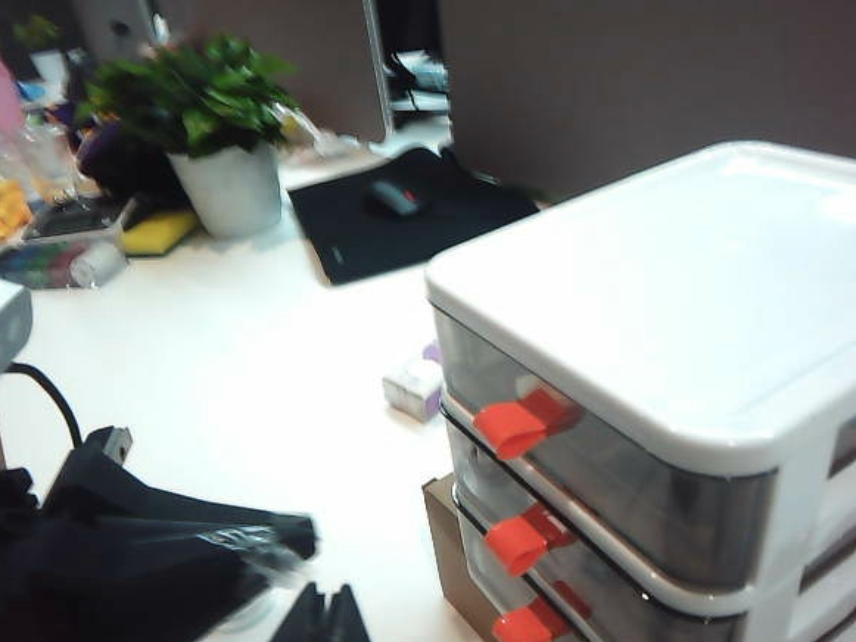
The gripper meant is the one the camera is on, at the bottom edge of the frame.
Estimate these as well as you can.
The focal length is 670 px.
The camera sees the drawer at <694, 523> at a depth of 6.5 inches.
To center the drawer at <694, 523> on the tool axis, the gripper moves 3.2 inches right and 1.6 inches down.
